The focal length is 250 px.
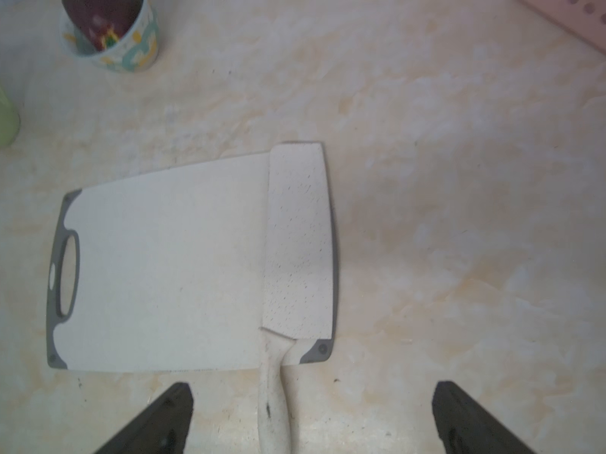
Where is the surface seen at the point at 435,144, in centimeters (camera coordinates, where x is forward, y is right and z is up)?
(23.2, 12.3, 7.0)

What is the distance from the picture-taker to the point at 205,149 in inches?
11.34

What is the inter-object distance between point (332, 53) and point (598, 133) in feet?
0.802

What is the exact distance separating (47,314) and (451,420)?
40.6 centimetres

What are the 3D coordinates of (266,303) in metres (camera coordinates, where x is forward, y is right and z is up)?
(0.243, -0.035, -0.069)

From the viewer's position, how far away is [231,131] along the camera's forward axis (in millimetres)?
284

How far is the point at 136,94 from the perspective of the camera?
325mm

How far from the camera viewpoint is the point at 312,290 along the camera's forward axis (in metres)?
0.235

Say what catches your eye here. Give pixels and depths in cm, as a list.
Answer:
- cutting board (168, 275): 27.2 cm

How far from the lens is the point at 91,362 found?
276 millimetres

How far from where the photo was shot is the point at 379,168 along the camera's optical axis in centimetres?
24.0

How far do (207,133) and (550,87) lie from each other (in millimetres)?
332

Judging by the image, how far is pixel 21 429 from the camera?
0.282 m

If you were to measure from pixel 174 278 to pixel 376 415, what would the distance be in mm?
227

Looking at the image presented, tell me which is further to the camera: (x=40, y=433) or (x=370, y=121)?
(x=40, y=433)

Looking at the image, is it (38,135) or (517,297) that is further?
(38,135)

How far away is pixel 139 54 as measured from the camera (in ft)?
0.993
